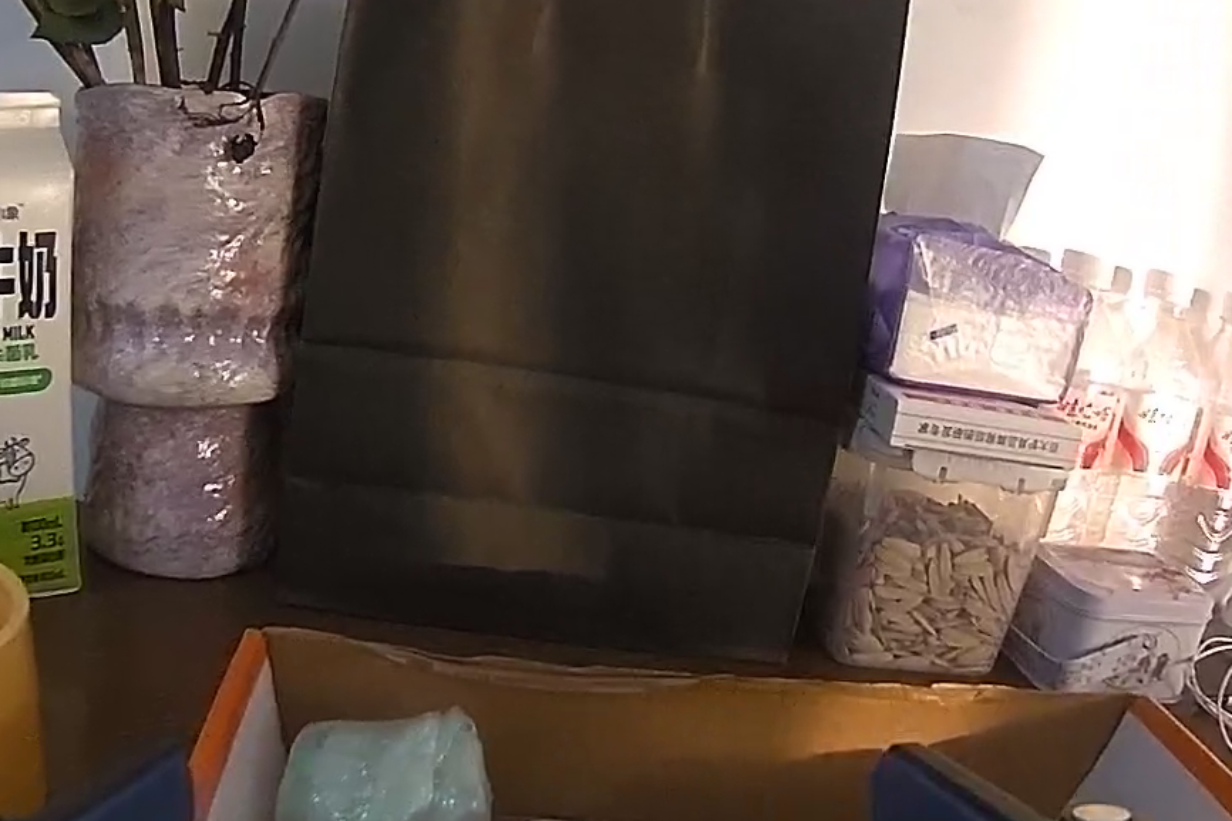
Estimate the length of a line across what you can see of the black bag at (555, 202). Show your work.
True size ≈ 24.7 cm
Endpoints: (322, 171), (870, 246)
Size in pixels = √((870 - 322)² + (246 - 171)²) = 553 px
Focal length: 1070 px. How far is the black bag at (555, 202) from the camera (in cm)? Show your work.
Depth = focal length · true size / size in pixels = 1070 · 24.7 / 553 = 47.8 cm
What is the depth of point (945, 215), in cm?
48.0
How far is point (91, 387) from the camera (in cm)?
46.7
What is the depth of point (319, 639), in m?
0.327
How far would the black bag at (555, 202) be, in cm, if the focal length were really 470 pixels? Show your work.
Depth = focal length · true size / size in pixels = 470 · 24.7 / 553 = 21.0 cm
